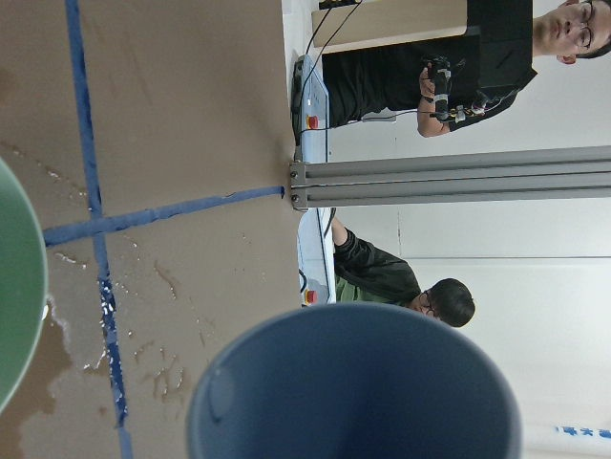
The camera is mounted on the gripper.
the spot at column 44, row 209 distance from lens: 230 mm
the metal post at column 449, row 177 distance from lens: 560 mm
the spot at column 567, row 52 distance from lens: 1391 mm
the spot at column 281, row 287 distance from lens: 587 mm
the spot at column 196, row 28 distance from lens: 387 mm
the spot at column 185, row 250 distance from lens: 363 mm
